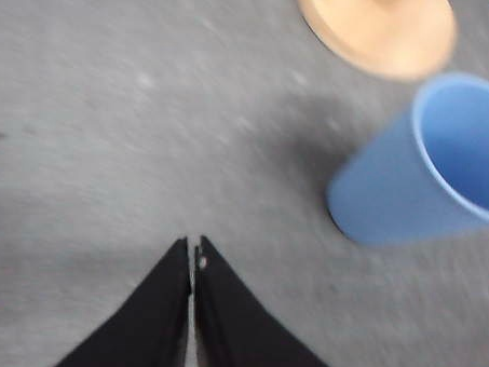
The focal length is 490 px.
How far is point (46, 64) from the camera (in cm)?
33.3
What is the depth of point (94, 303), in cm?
27.3
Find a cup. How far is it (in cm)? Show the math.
Position in the image: (404, 172)
Endpoints: (415, 96), (436, 235)
Span in the image = sqrt((436 - 415)**2 + (235 - 96)**2) = 141 px
Actual span ~ 7.6 cm
Depth = focal length * actual span / span in the image = 490 * 7.6 / 141 = 26.4 cm
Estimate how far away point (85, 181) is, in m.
0.303
